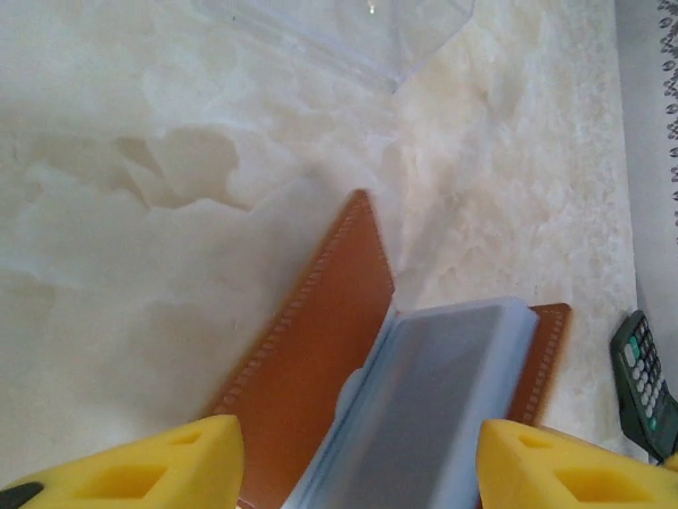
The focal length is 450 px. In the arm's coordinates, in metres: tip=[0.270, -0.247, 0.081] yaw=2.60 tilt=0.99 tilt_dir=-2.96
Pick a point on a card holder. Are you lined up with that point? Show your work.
Card holder: at (308, 364)
Spot straight below the gripper: (249, 417)
Offset right in the image ≈ 0.021 m
Offset up in the image ≈ 0.013 m
Image right, in the arm's axes = (cos(yaw), sin(yaw)) = (cos(2.60), sin(2.60)) = (-0.857, 0.516)
Image up, in the arm's axes = (-sin(yaw), cos(yaw)) = (-0.516, -0.857)
Move = offset right × image right + offset up × image up = 0.021 × (-0.857, 0.516) + 0.013 × (-0.516, -0.857) = (-0.025, 0.000) m
New position = tip + move = (0.270, -0.247) + (-0.025, 0.000) = (0.245, -0.247) m
Length of the move = √((-0.025)² + 0.000²) = 0.025 m
Lined up (within 0.02 m)? 0.025 ≥ 0.02, so no
